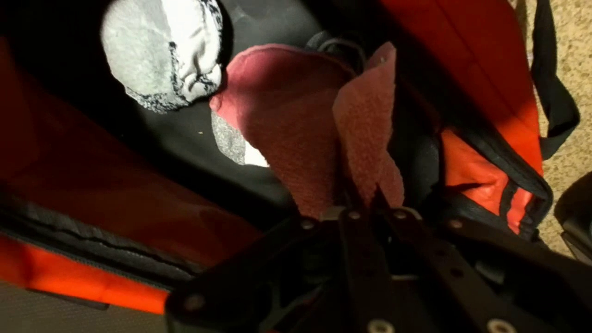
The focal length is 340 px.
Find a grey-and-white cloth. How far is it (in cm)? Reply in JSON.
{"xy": [161, 33], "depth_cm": 22.6}
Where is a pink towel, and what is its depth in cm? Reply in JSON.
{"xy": [276, 86], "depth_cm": 24.8}
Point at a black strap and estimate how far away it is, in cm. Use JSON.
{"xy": [560, 107], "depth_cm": 27.9}
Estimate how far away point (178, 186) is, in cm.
30.4
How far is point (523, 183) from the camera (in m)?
0.28
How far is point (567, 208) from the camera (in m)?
0.40
